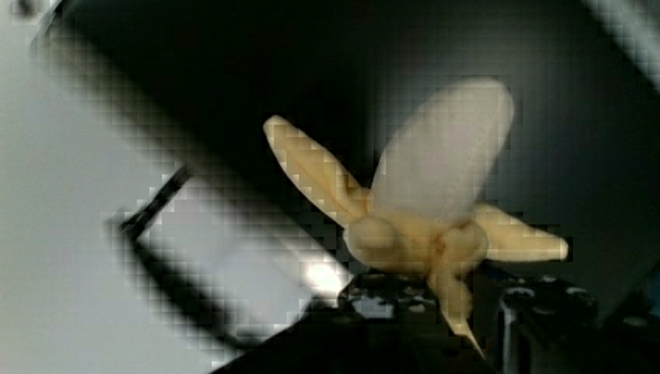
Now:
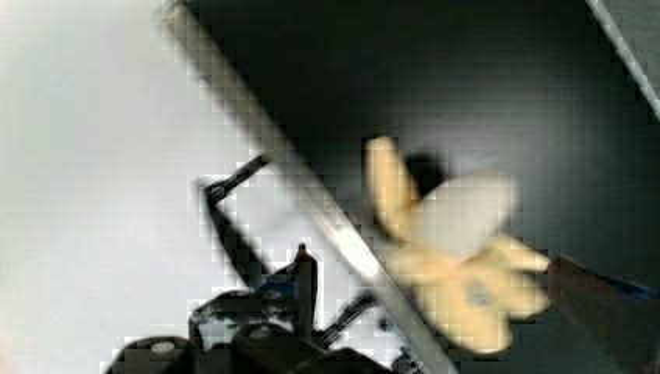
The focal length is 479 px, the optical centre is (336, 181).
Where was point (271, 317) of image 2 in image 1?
on the gripper
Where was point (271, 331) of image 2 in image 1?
on the gripper
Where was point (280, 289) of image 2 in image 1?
on the gripper
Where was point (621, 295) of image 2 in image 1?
on the gripper
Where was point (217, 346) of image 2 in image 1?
on the gripper
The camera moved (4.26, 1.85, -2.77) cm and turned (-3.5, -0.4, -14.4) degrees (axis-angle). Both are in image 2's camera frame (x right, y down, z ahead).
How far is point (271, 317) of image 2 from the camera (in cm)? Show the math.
Match in image 1: it moves with the camera, so can't triangulate
Estimated depth ≈ 11.1 cm
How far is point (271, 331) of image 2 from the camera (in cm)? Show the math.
Match in image 1: it moves with the camera, so can't triangulate
Estimated depth ≈ 10.2 cm
